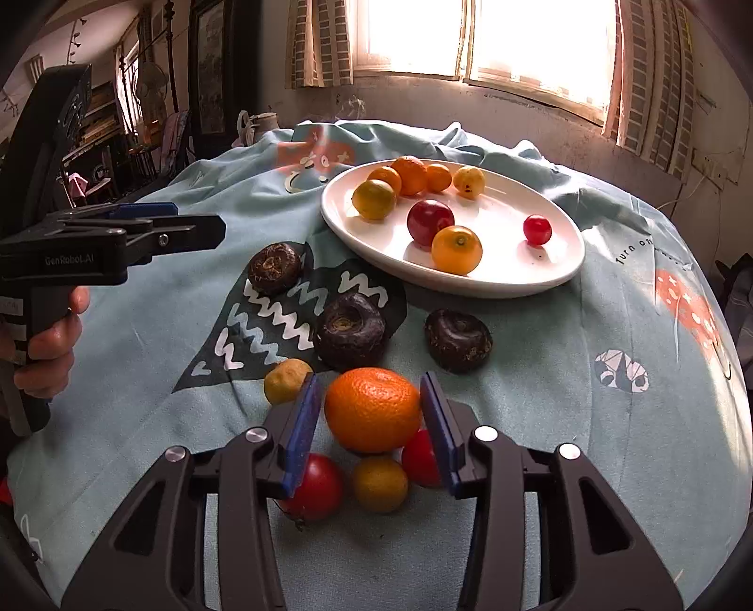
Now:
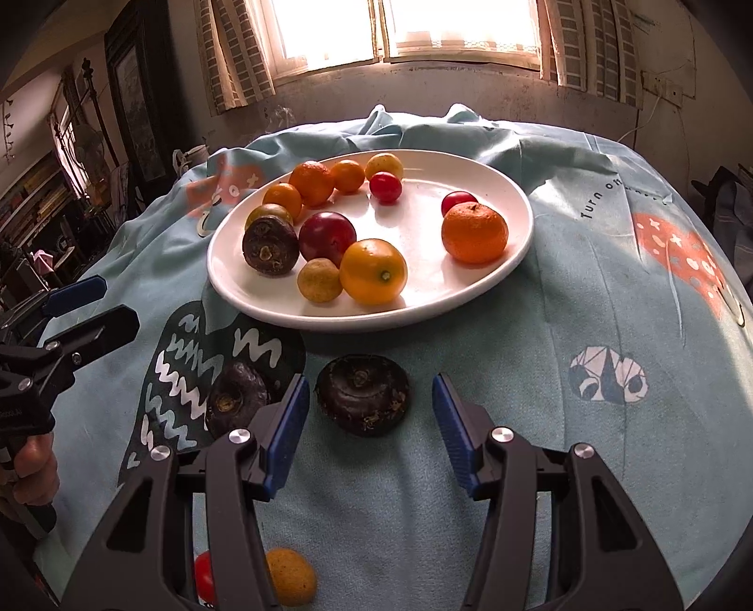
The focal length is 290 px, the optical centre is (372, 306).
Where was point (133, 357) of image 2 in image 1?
[211, 277]
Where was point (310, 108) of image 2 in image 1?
[382, 106]
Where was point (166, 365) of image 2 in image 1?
[256, 290]
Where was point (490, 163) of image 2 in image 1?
[553, 200]
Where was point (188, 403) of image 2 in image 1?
[282, 324]
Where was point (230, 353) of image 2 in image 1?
[335, 290]
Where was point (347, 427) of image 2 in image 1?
[448, 358]
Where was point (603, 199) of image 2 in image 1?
[635, 252]
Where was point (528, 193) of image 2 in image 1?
[580, 231]
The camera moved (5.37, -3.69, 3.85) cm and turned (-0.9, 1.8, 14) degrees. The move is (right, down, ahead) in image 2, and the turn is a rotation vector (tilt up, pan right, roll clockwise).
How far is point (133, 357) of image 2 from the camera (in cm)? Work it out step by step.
Same point in image 1: (211, 277)
Lens distortion: too large to triangulate
Estimated depth ≈ 17.8 cm
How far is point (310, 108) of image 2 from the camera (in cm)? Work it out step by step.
Same point in image 1: (382, 106)
Lens distortion: too large to triangulate
Estimated depth ≈ 95.6 cm
